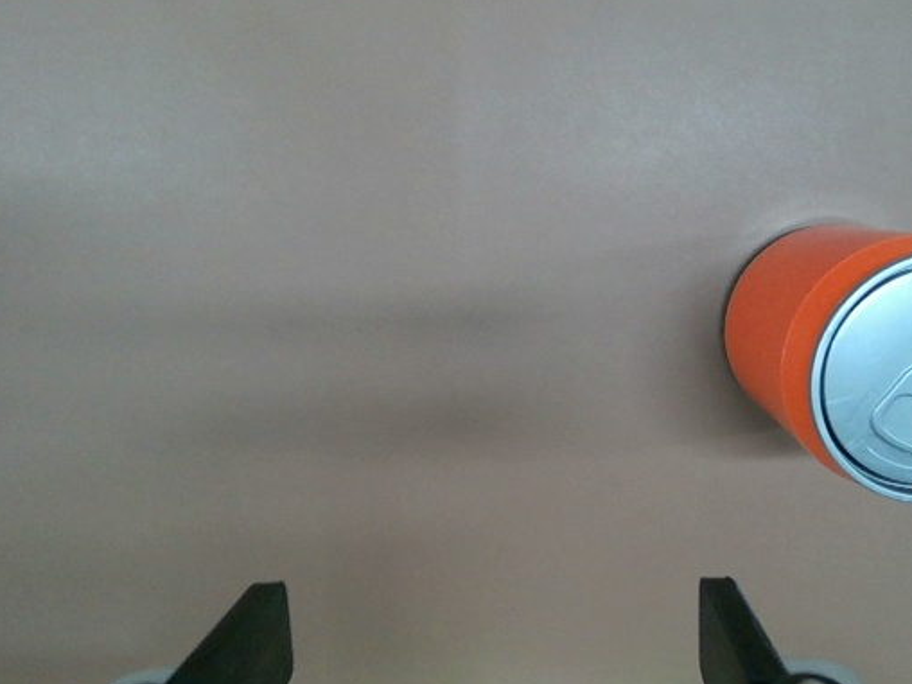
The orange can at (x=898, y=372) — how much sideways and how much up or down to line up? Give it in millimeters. right 245, up 3
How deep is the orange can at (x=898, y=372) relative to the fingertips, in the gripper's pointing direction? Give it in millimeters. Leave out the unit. 285
